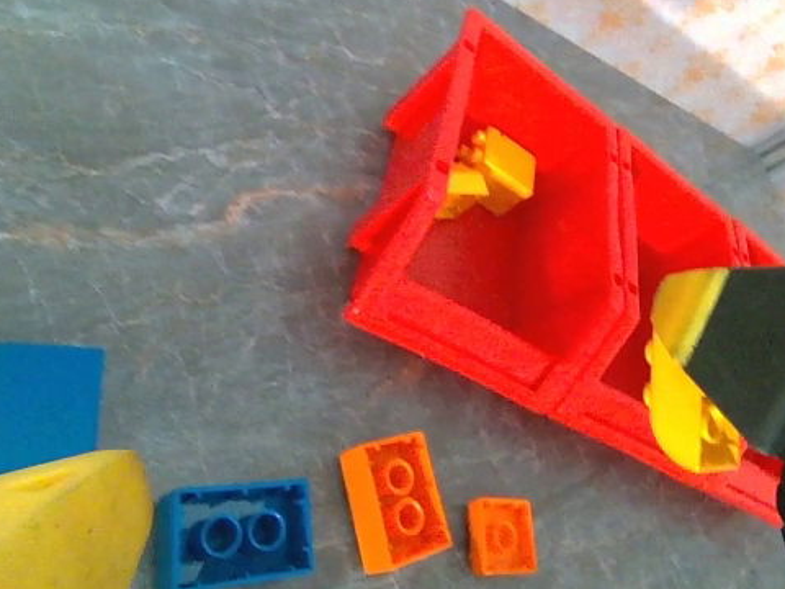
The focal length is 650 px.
Check whether the width of the orange brick located at (398, 501) is under 7.5 centimetres. Reply YES or NO. YES
How distant is the small orange square located at (504, 537) from the orange brick located at (398, 501) in centimeters? Number only. 6.6
distance from camera to the blue brick located at (234, 537) in centimeters? Number only. 21.6
